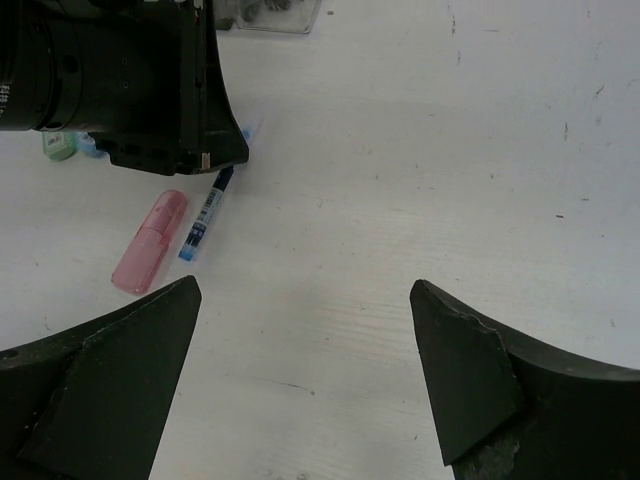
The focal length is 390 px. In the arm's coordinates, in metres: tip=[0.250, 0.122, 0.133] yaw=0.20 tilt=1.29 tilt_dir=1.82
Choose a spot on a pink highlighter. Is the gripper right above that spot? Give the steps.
Pink highlighter: pixel (134, 274)
Spot straight below the gripper: (342, 340)
Error right in the picture ≈ -0.149 m
Error up in the picture ≈ 0.047 m
Picture right, in the arm's axes = (cos(yaw), sin(yaw)) = (cos(0.20), sin(0.20)) = (0.980, 0.199)
Picture up, in the arm's axes = (-sin(yaw), cos(yaw)) = (-0.199, 0.980)
Move = error right · picture right + error up · picture up = -0.149 · (0.980, 0.199) + 0.047 · (-0.199, 0.980) = (-0.155, 0.016) m
Target = tip + move = (0.250, 0.122) + (-0.155, 0.016) = (0.095, 0.138) m
Distance to move = √((-0.155)² + 0.016²) = 0.156 m
Lined up (within 0.02 m)? 0.156 ≥ 0.02, so no
